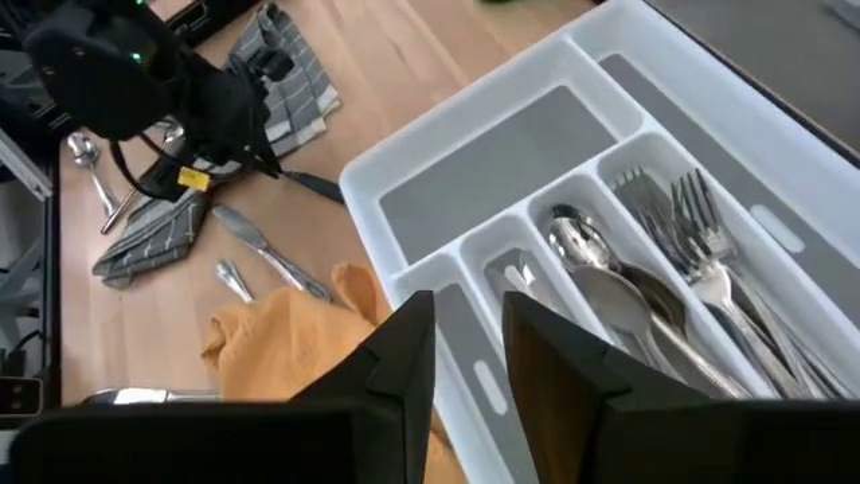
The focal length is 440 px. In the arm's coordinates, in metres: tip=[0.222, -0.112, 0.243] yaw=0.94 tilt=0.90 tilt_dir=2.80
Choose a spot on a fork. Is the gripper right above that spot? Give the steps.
Fork: pixel (691, 237)
Going straight down, the gripper lands at: (554, 416)
Error right in the picture ≈ 0.110 m
Error up in the picture ≈ 0.111 m
Picture right, in the arm's axes = (cos(yaw), sin(yaw)) = (cos(0.94), sin(0.94)) = (0.590, 0.808)
Picture up, in the arm's axes = (-sin(yaw), cos(yaw)) = (-0.808, 0.590)
Move = error right × picture right + error up × picture up = 0.110 × (0.590, 0.808) + 0.111 × (-0.808, 0.590) = (-0.025, 0.154) m
New position = tip + move = (0.222, -0.112) + (-0.025, 0.154) = (0.197, 0.042) m
Length of the move = √((-0.025)² + 0.154²) = 0.156 m
Lined up (within 0.02 m)? 0.156 ≥ 0.02, so no
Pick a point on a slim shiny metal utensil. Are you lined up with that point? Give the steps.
Slim shiny metal utensil: pixel (225, 269)
Going straight down, the gripper lands at: (554, 416)
Error right in the picture ≈ -0.326 m
Error up in the picture ≈ 0.156 m
Picture right, in the arm's axes = (cos(yaw), sin(yaw)) = (cos(0.94), sin(0.94)) = (0.590, 0.808)
Picture up, in the arm's axes = (-sin(yaw), cos(yaw)) = (-0.808, 0.590)
Move = error right × picture right + error up × picture up = -0.326 × (0.590, 0.808) + 0.156 × (-0.808, 0.590) = (-0.318, -0.171) m
New position = tip + move = (0.222, -0.112) + (-0.318, -0.171) = (-0.096, -0.283) m
Length of the move = √((-0.318)² + (-0.171)²) = 0.361 m
Lined up (within 0.02 m)? 0.361 ≥ 0.02, so no
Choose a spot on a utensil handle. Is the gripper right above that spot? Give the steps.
Utensil handle: pixel (723, 382)
Going straight down, the gripper lands at: (554, 416)
Error right in the picture ≈ 0.106 m
Error up in the picture ≈ 0.014 m
Picture right, in the arm's axes = (cos(yaw), sin(yaw)) = (cos(0.94), sin(0.94)) = (0.590, 0.808)
Picture up, in the arm's axes = (-sin(yaw), cos(yaw)) = (-0.808, 0.590)
Move = error right × picture right + error up × picture up = 0.106 × (0.590, 0.808) + 0.014 × (-0.808, 0.590) = (0.051, 0.094) m
New position = tip + move = (0.222, -0.112) + (0.051, 0.094) = (0.273, -0.018) m
Length of the move = √(0.051² + 0.094²) = 0.107 m
Lined up (within 0.02 m)? 0.107 ≥ 0.02, so no
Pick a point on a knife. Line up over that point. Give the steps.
Knife: pixel (234, 221)
Going straight down, the gripper lands at: (554, 416)
Error right in the picture ≈ -0.325 m
Error up in the picture ≈ 0.214 m
Picture right, in the arm's axes = (cos(yaw), sin(yaw)) = (cos(0.94), sin(0.94)) = (0.590, 0.808)
Picture up, in the arm's axes = (-sin(yaw), cos(yaw)) = (-0.808, 0.590)
Move = error right × picture right + error up × picture up = -0.325 × (0.590, 0.808) + 0.214 × (-0.808, 0.590) = (-0.365, -0.136) m
New position = tip + move = (0.222, -0.112) + (-0.365, -0.136) = (-0.143, -0.248) m
Length of the move = √((-0.365)² + (-0.136)²) = 0.390 m
Already lined up (within 0.02 m)? 0.390 ≥ 0.02, so no
